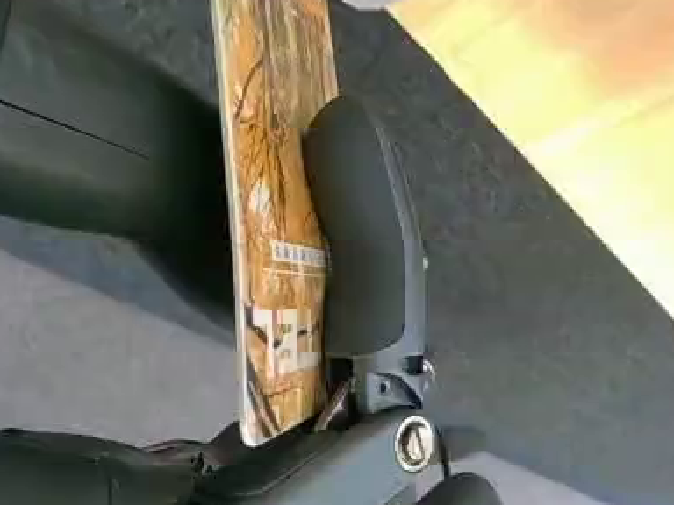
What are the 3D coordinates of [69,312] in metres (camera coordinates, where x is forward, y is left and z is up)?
(1.616, 0.573, -0.131)

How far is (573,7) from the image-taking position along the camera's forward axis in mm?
227

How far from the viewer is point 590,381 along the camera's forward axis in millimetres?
2098

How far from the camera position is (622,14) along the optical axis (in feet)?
0.761

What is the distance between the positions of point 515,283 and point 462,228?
0.256 meters

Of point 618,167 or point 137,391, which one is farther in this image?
point 137,391

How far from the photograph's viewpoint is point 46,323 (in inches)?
64.54

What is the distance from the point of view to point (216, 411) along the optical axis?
2044 millimetres

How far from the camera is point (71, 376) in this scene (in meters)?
1.822

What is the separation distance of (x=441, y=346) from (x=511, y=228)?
456 mm

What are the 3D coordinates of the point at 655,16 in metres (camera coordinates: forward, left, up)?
(0.233, -0.096, 0.071)

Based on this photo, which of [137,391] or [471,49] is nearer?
[471,49]

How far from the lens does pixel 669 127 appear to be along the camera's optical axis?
27.1 cm

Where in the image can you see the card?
[264,139]

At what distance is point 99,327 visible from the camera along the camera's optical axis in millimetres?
1667

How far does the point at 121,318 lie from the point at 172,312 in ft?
0.367

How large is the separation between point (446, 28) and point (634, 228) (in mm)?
137
